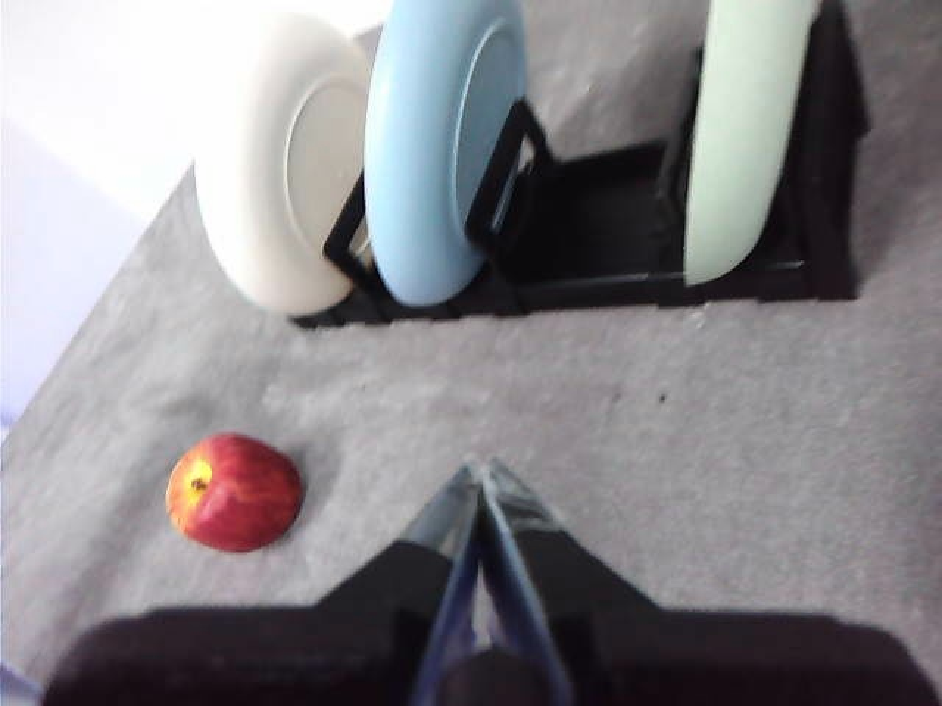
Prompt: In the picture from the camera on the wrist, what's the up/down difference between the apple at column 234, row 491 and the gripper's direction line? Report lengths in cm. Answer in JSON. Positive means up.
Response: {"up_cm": -14.5}

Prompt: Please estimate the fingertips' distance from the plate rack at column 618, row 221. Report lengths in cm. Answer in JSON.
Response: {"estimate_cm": 30.5}

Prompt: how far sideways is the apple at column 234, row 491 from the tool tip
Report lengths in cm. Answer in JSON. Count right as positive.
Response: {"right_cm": -14.4}

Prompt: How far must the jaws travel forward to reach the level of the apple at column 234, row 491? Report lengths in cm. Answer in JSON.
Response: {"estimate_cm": 21.8}

